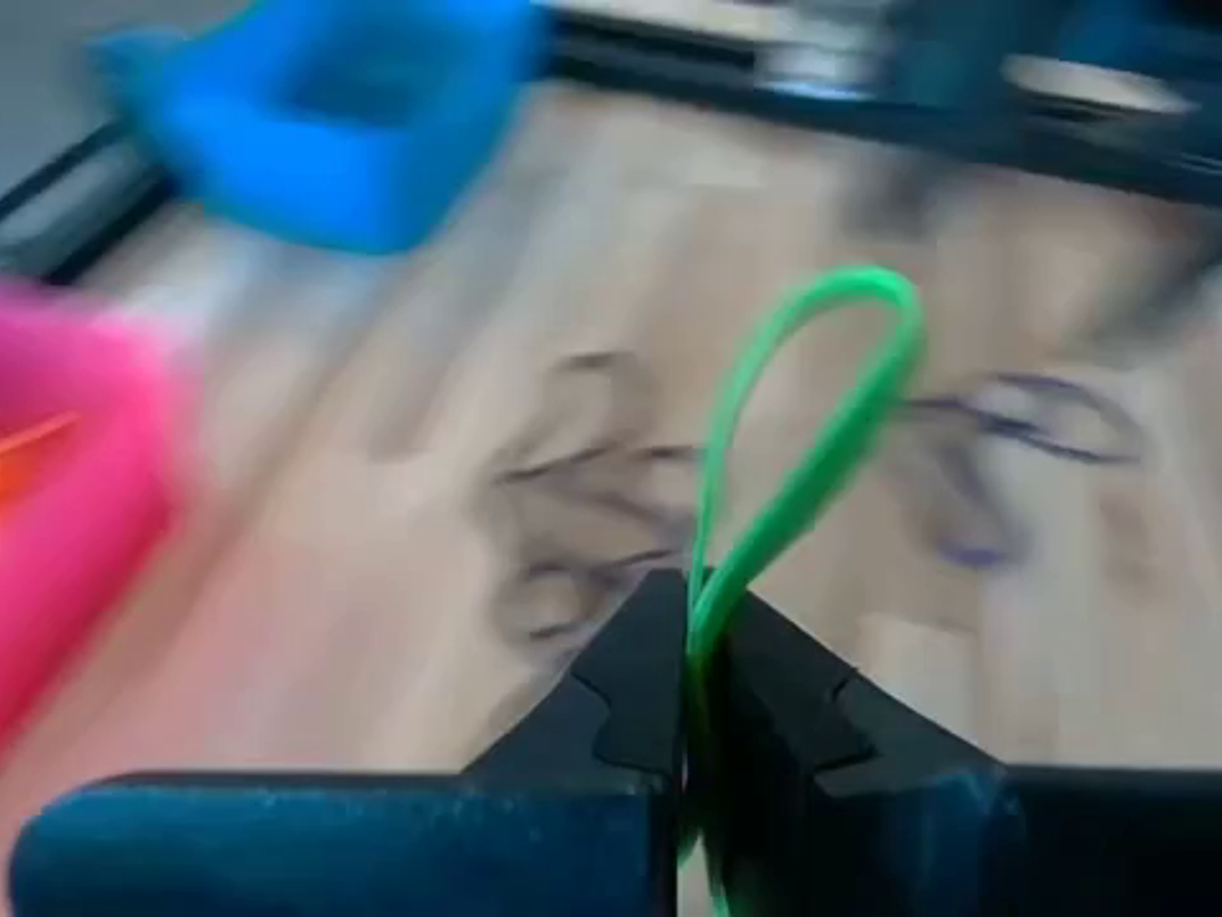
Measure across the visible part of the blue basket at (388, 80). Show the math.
Real size ~ 20.4 cm
Edges: (133, 127), (505, 127)
Apparent size = 505 - 133 = 372 px
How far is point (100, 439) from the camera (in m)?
0.234
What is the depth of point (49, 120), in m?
2.063
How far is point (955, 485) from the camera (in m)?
0.330
